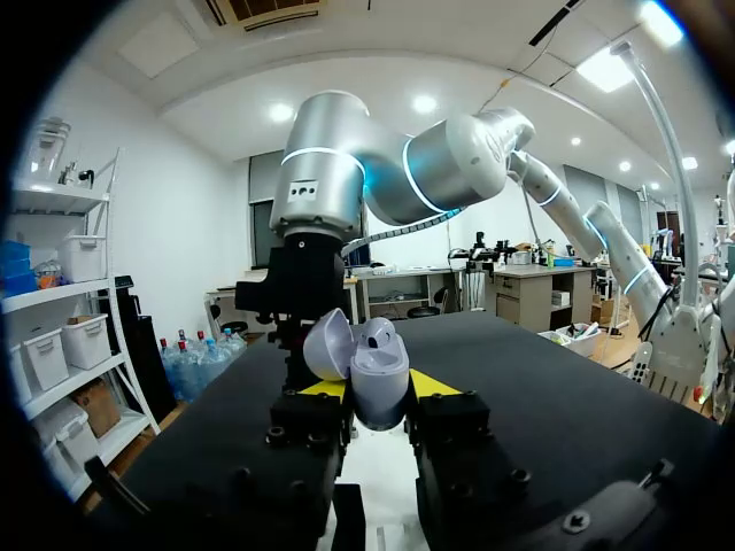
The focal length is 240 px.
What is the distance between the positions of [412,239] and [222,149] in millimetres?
2626

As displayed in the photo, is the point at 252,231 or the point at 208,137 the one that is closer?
the point at 208,137

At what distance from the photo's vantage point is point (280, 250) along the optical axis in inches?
8.63

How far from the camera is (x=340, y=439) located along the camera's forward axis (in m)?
0.073

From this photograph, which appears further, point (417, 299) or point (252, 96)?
point (417, 299)

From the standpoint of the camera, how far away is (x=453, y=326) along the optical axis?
59.9 centimetres

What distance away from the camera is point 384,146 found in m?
0.236

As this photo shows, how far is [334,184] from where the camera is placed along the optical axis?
0.711 feet

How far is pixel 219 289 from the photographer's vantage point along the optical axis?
86.67 inches

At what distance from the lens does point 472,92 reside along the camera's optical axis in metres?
1.635

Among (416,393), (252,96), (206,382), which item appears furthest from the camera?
(252,96)

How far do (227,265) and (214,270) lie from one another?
295 millimetres

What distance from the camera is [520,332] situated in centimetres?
48.2

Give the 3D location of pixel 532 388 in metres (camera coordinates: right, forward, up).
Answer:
(0.217, 0.267, -0.153)

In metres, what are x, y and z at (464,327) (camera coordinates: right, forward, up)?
(0.216, 0.576, -0.119)

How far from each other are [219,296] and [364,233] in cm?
177.2

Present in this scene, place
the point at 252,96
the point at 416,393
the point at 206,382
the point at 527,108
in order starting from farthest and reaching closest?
1. the point at 527,108
2. the point at 252,96
3. the point at 206,382
4. the point at 416,393

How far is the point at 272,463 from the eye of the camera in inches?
1.96

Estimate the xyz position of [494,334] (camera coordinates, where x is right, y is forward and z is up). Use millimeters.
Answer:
(262, 496, -123)

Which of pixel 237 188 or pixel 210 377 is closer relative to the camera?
pixel 210 377

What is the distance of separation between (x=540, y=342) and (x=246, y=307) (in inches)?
20.15

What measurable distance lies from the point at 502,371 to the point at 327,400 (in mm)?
347

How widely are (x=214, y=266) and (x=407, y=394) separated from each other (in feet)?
9.572
